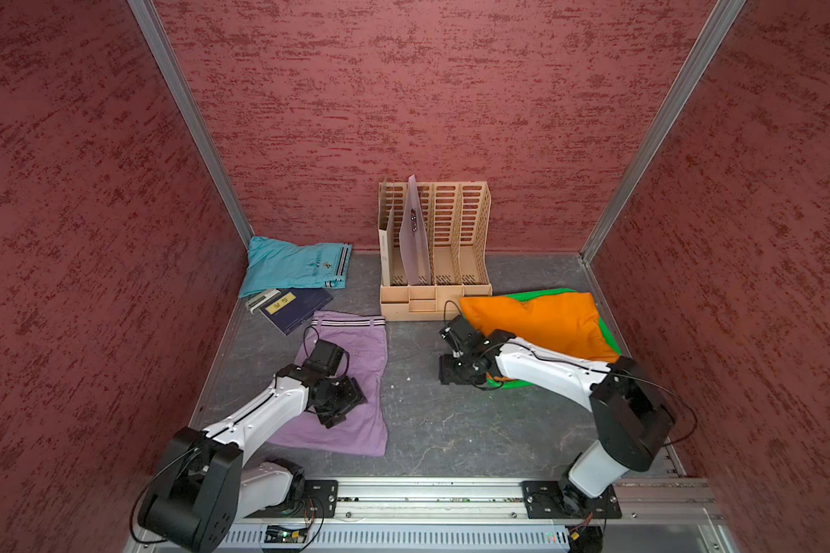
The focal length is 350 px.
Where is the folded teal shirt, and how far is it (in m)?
(272, 264), 1.155 m
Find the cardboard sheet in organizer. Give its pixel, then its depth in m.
(386, 238), 0.873 m
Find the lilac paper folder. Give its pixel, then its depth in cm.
(415, 264), 119.1 cm
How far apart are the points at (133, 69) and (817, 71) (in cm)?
124.6
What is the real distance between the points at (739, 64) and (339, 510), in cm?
124.2
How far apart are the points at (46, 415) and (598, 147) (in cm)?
131.5
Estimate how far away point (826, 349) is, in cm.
55.8
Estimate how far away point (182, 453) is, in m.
0.425
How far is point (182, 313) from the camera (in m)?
0.869
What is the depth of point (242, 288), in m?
1.131
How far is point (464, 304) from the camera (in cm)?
96.0
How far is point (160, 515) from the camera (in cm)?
41.3
